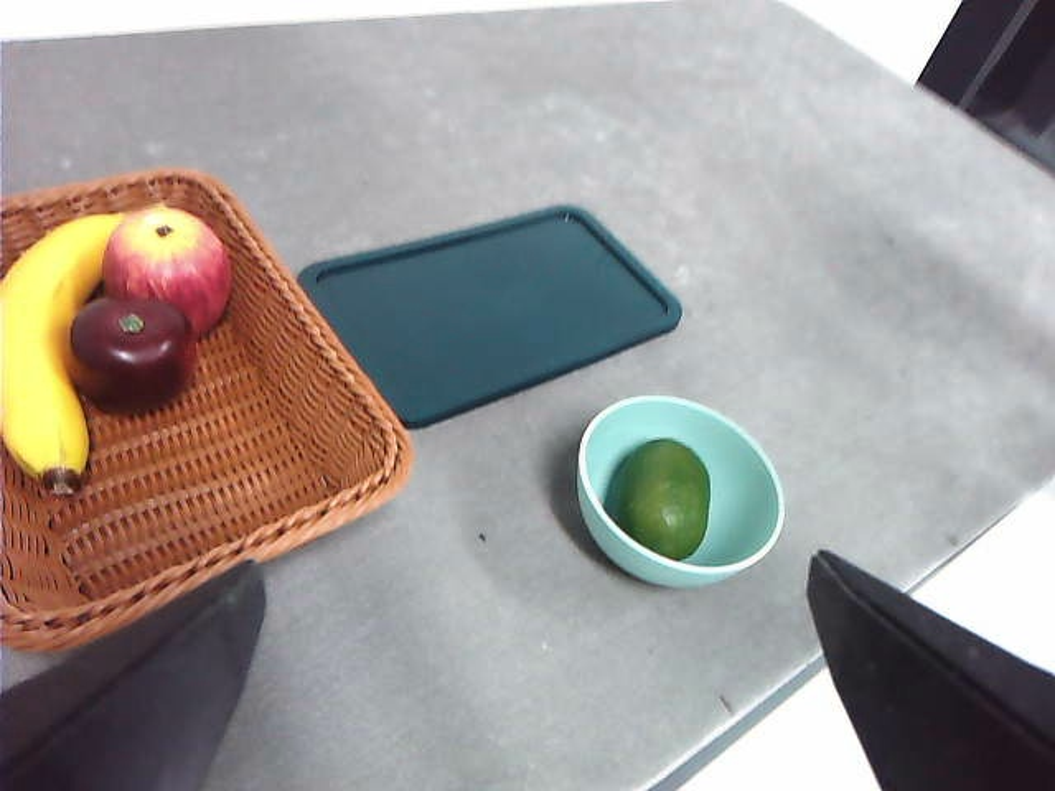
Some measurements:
How far does the banana near (56,272) lie from the point of view of this shot? Answer in a sentence.
Answer: The camera is 16.7 inches from the banana near (56,272).
how wide would u say the teal bowl near (745,518) is
Tell me briefly.
Answer: Around 4.8 inches across.
